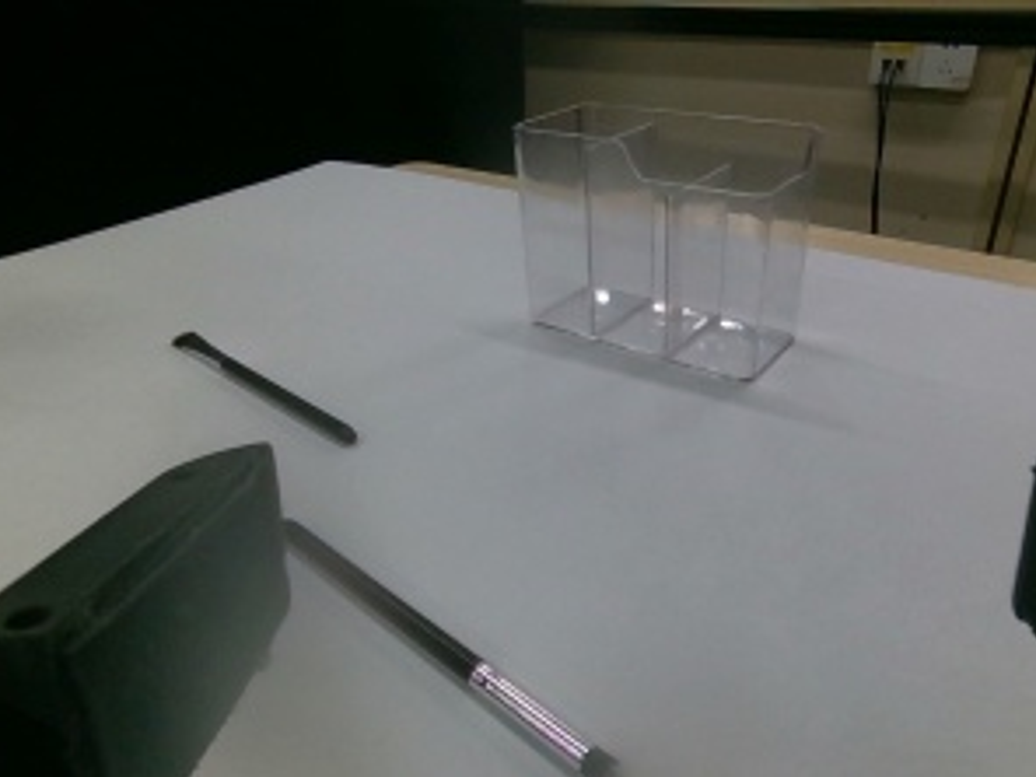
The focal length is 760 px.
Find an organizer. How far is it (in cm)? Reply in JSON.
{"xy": [666, 194], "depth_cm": 31.6}
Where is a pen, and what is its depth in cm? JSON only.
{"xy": [582, 757], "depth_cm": 18.6}
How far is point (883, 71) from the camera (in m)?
1.35
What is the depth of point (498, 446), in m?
0.31
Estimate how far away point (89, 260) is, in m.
0.52
